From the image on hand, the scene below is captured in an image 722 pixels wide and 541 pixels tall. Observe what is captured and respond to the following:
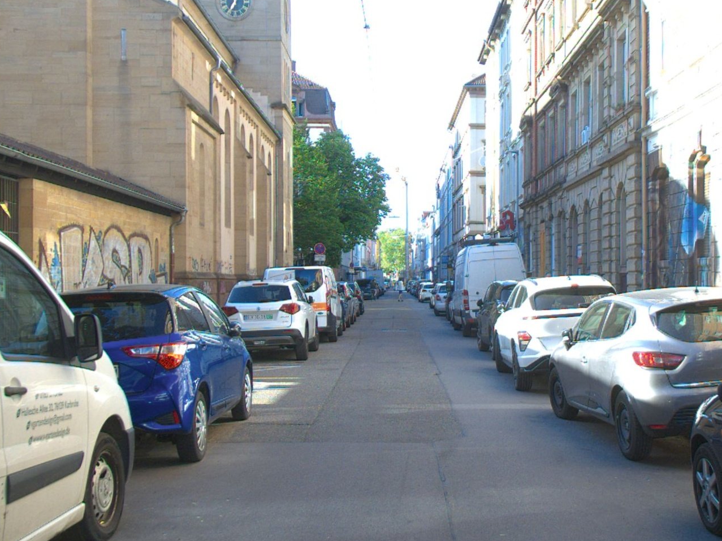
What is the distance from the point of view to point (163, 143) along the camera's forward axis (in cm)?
2682

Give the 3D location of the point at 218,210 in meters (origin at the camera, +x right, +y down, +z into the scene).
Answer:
(-4.83, -1.95, 31.40)

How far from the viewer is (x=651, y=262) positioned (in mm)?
20914

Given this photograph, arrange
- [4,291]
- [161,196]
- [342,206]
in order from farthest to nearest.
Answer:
[342,206], [161,196], [4,291]

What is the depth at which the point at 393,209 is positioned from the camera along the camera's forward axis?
227ft

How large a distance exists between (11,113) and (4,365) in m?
24.2

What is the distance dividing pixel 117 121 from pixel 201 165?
3511 mm

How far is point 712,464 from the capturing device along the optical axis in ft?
18.3

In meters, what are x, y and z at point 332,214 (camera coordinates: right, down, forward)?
(-1.77, -3.36, 57.30)

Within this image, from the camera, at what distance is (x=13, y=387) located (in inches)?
171

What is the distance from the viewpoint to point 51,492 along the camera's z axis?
4.70 meters

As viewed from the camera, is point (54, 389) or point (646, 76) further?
point (646, 76)

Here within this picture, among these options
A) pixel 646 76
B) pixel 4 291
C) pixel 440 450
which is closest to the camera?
pixel 4 291

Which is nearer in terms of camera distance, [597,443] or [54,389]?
[54,389]

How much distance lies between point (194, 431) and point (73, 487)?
278cm

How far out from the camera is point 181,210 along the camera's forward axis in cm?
2651

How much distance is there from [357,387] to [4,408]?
941cm

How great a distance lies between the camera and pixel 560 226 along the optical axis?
1303 inches

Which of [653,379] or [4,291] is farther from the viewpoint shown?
[653,379]

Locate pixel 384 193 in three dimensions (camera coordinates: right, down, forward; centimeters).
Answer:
(180, -549, 6847)

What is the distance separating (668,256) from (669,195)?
150 centimetres

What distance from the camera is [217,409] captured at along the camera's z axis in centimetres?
883

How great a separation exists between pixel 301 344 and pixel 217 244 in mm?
13663
